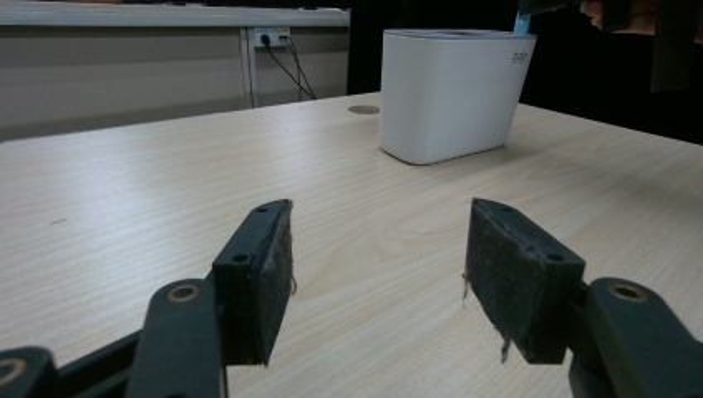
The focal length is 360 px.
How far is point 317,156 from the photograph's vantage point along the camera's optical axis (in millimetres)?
343

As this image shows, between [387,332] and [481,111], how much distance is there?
25.3 cm

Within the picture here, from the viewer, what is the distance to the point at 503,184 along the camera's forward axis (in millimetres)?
308

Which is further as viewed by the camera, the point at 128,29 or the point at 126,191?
the point at 128,29

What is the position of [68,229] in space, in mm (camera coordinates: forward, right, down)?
(219, -174, 19)

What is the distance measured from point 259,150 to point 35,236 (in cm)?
18.3

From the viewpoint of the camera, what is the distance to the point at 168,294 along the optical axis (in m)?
0.07

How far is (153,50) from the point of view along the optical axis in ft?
4.07

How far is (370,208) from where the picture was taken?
0.26 metres

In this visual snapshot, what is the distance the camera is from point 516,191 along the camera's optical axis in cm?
29.8

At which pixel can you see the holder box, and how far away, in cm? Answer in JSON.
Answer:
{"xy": [451, 93], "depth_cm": 30.8}

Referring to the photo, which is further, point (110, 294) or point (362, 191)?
point (362, 191)

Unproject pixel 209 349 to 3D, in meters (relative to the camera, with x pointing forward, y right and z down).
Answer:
(0.054, -0.021, 0.022)

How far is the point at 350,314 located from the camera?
0.17 metres

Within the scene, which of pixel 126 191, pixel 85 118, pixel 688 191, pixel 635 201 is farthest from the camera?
pixel 85 118

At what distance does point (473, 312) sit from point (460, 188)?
141mm

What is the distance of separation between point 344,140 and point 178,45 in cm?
118.7

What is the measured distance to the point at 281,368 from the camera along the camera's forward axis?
14.4 centimetres
